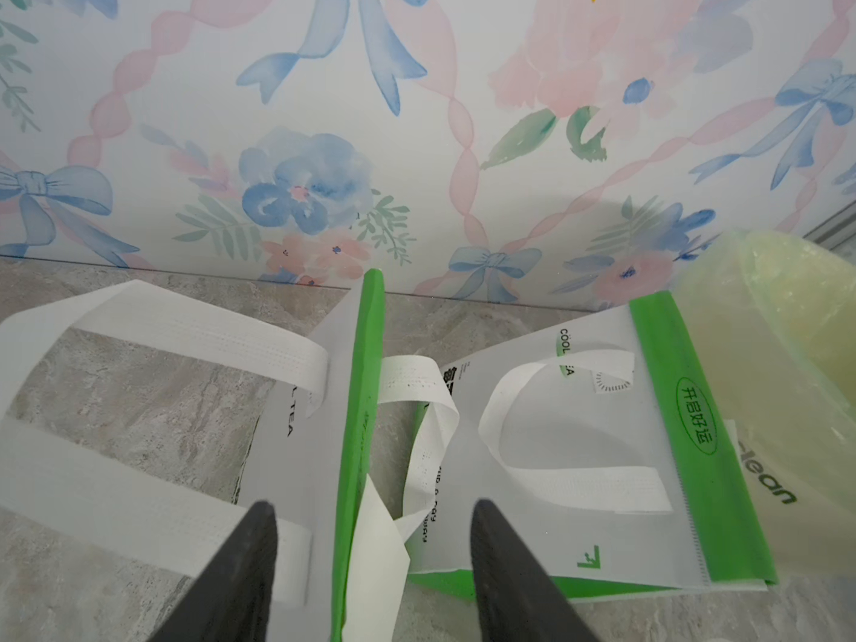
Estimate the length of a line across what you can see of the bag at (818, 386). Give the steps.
Actual size ≈ 27.5 cm
Edges: (818, 247), (818, 572)
Size in pixels = 572 - 247 = 325 px
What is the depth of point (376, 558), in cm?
18.0
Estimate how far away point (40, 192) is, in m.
0.427
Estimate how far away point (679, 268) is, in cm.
69.0
